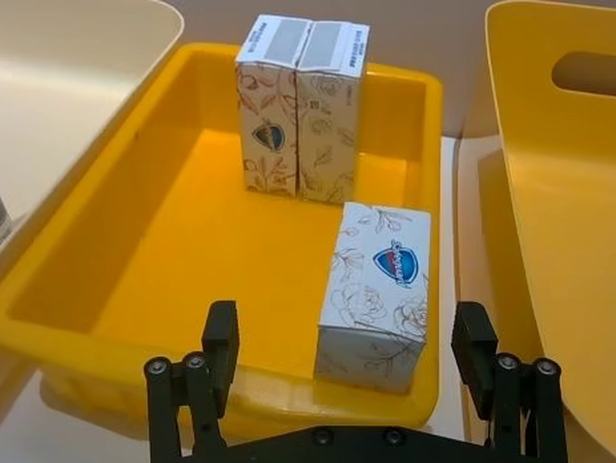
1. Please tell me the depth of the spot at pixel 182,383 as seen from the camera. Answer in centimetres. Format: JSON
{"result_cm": 14.6}
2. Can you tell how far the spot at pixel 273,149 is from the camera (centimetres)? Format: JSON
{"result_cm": 32.5}
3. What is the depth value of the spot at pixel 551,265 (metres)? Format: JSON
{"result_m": 0.334}
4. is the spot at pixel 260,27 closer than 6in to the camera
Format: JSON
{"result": false}
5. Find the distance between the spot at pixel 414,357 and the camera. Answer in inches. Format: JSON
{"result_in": 6.9}
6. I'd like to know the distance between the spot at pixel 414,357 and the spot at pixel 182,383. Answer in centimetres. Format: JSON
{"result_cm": 7.5}
